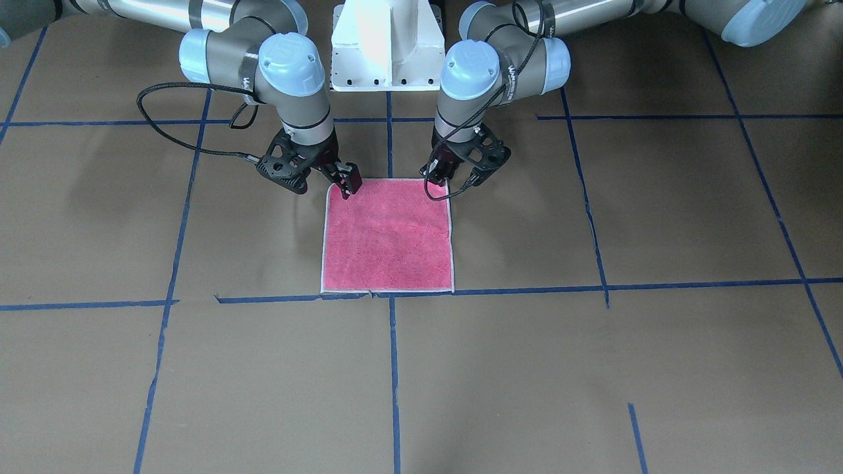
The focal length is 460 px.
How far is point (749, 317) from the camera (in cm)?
84.5
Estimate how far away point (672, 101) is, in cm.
106.0
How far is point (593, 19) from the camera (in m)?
0.77
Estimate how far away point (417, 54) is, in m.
1.05
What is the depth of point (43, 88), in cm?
98.4
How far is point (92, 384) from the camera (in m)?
0.75
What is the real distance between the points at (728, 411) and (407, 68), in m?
0.91
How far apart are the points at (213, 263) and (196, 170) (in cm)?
21.0
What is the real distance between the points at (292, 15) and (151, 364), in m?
0.61
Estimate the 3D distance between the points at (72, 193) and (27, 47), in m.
0.42
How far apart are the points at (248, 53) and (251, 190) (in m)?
0.37
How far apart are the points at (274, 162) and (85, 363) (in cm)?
47.3
